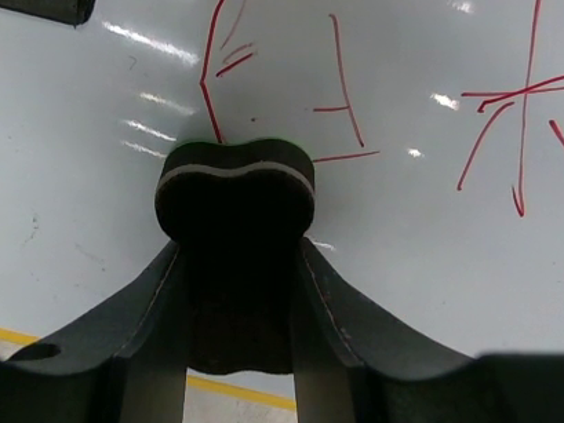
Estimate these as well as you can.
Give the pixel coordinates of a black bone-shaped eraser. If something is missing from the image, reply "none".
Answer:
239,197
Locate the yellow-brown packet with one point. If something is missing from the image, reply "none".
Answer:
none
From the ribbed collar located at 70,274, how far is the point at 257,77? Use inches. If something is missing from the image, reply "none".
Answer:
none
